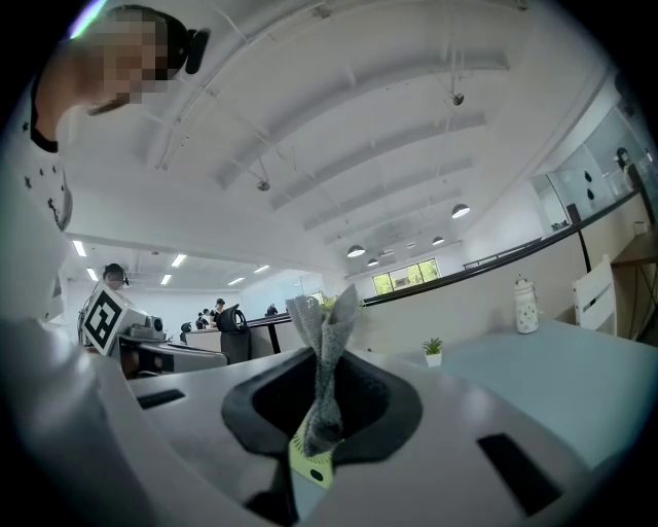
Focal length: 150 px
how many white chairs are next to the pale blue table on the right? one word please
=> one
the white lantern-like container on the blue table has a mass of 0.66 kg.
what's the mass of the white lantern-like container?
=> its mass is 0.66 kg.
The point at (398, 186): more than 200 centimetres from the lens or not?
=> Yes.
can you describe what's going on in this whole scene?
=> a gripper is holding a piece of grey fabric over a white surface, with a pale blue table off to the right. someone in a dark cap is leaning in at the left, and behind them is a big bright room with a white ceiling, hanging lamps and a few more people.
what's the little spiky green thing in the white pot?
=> it's a small potted plant.
